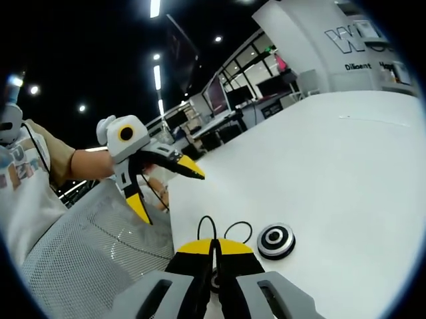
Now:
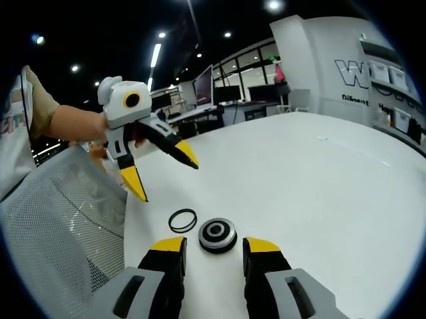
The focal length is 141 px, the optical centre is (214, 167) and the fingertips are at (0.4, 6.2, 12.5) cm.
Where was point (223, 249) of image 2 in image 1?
[282, 255]
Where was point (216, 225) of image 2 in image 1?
[274, 231]
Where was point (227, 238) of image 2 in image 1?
[287, 243]
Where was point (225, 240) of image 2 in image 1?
[285, 245]
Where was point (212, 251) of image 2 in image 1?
[272, 258]
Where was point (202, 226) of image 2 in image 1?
[260, 235]
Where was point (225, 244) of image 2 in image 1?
[285, 250]
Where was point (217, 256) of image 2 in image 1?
[278, 263]
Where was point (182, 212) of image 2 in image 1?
[234, 225]
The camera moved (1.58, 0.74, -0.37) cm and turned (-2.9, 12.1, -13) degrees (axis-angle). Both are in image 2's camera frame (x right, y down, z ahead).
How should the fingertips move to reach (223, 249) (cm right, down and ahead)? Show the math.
Same point in image 1: (282, 255)
Lens distortion: too large to triangulate
Depth ≈ 13.1 cm
Right of the camera ≈ 0.9 cm
Down from the camera ≈ 8.6 cm
From the fingertips = (right, down, depth) - fingertips = (0.9, 8.6, 13.1) - (0.4, 6.2, 12.5) = (0.5, 2.4, 0.6) cm
Would closing now pinch that exact spot? no
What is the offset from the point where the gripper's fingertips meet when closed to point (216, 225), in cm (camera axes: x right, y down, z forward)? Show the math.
Same point in image 1: (274, 231)
Lens distortion: too large to triangulate
Depth ≈ 14.9 cm
Right of the camera ≈ 0.2 cm
Down from the camera ≈ 6.5 cm
From the fingertips = (right, down, depth) - fingertips = (0.2, 6.5, 14.9) - (0.4, 6.2, 12.5) = (-0.2, 0.3, 2.4) cm
Would closing now pinch that exact spot? no
